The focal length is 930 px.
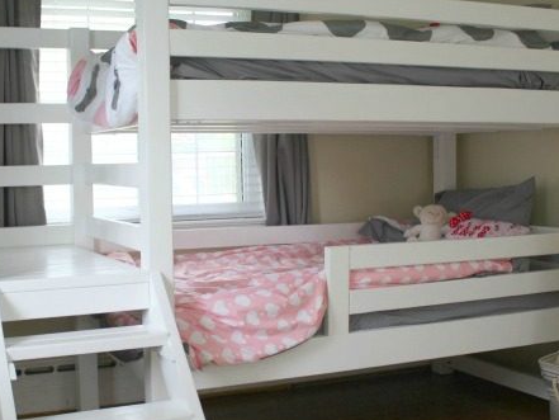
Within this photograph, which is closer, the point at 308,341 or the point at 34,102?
the point at 308,341

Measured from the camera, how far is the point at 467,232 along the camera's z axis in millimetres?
3534

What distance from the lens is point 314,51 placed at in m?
2.73

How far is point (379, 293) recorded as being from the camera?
2.88 m

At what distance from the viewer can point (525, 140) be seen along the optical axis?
390cm

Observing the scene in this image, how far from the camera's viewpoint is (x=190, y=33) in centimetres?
257

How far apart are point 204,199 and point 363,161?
2.53ft

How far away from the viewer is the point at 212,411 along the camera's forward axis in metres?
3.75

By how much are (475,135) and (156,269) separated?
2.09 metres

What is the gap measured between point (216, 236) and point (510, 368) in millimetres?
1401

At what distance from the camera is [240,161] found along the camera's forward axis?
4.08m

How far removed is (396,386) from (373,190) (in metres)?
0.89

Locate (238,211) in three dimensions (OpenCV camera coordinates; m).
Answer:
(-0.18, 0.01, 4.07)

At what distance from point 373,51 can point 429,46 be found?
211mm

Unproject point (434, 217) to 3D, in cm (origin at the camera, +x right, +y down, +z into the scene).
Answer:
(59, 3, 357)

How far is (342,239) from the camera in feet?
13.1

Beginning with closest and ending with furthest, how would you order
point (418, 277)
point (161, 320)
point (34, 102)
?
point (161, 320) < point (418, 277) < point (34, 102)

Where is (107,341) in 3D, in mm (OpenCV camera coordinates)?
(-444, 340, 2377)

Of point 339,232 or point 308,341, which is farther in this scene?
point 339,232

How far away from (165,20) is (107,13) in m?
1.38

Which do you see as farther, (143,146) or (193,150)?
(193,150)

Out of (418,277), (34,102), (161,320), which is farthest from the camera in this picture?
(34,102)

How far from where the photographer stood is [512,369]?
3932 millimetres
